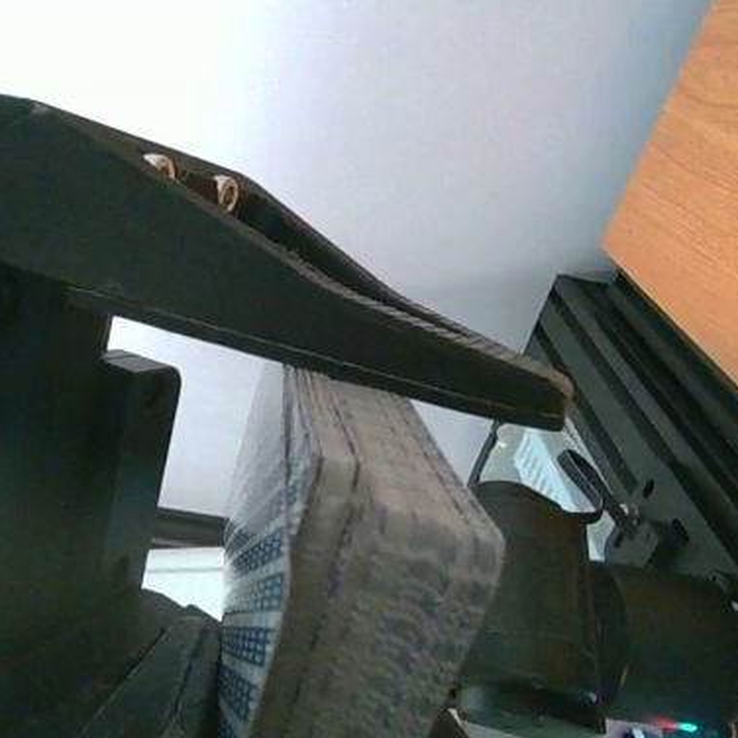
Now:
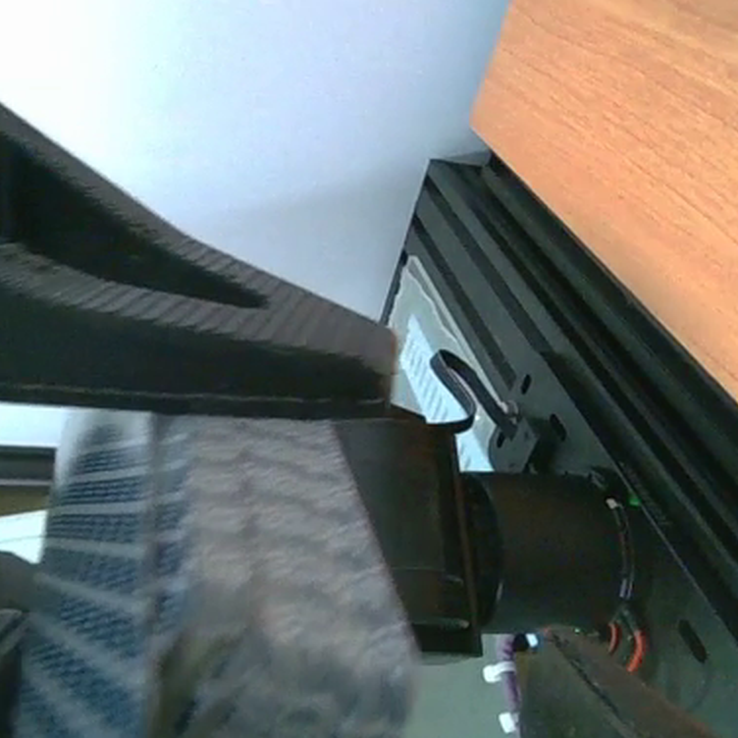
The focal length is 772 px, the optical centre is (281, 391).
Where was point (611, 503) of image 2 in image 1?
[735, 606]
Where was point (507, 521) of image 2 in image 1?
[634, 608]
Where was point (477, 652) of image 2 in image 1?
[599, 728]
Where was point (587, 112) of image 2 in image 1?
[722, 244]
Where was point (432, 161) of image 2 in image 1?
[559, 277]
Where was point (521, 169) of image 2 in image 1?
[649, 288]
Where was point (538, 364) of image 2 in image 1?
[662, 471]
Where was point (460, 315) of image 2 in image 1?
[580, 422]
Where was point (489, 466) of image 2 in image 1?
[604, 565]
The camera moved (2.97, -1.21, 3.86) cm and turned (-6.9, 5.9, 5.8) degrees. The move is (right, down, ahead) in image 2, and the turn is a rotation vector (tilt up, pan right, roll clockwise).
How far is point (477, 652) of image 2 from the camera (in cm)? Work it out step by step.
Match in image 1: (599, 728)
Lens distortion: small
With the camera's turn undone = (599, 728) rotated by (6.9, -5.9, -5.8) degrees = (524, 586)
Parallax in y = 586 - 652 = -66 px
Pixels from centre = 586 - 391 = 195 px
Depth = (focal length * move down - pixels from centre * move ahead) / parallax = (772 * (-1.21) - 195 * 3.86) / (-66) = (-934.12 - 752.7) / (-66) = -1686.82 / (-66) = 25.6 cm
